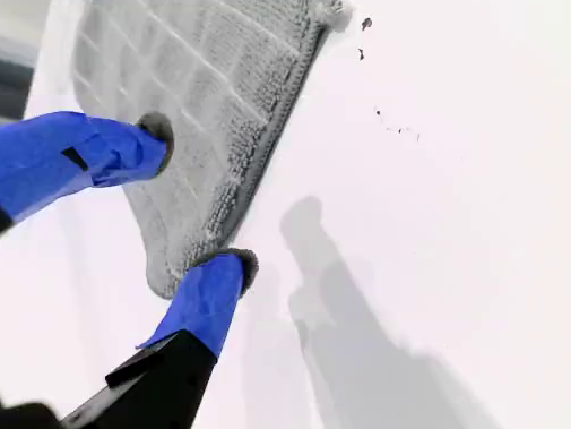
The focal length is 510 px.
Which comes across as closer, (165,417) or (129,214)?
(165,417)

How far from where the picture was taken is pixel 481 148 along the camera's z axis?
113 millimetres

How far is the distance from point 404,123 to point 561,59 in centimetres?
3.8

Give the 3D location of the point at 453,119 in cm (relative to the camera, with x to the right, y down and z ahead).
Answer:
(3.9, -2.2, 11.9)

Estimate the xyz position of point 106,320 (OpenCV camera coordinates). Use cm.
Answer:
(-9.3, 5.5, 26.7)

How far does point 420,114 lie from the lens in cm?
12.7

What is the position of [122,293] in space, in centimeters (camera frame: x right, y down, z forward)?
(-8.1, 3.9, 25.5)

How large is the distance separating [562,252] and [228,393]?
11.6cm

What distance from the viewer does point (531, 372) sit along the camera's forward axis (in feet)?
0.33

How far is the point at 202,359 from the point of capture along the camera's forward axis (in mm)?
101

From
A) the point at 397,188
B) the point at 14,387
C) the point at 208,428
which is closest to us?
the point at 397,188

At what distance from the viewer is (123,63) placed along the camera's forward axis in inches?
11.94

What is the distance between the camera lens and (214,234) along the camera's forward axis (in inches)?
7.20

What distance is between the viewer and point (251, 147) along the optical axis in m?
0.17

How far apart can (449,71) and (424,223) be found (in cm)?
3.6

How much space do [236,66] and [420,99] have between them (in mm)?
85

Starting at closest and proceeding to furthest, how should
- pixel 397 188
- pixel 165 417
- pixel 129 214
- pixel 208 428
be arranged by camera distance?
pixel 165 417, pixel 397 188, pixel 208 428, pixel 129 214

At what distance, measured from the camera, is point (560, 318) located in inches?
3.81

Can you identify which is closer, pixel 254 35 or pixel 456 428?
pixel 456 428

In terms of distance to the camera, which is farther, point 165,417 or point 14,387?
point 14,387

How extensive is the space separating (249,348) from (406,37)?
0.10 metres

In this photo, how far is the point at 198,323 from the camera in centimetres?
10.8

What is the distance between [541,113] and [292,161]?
0.251 ft
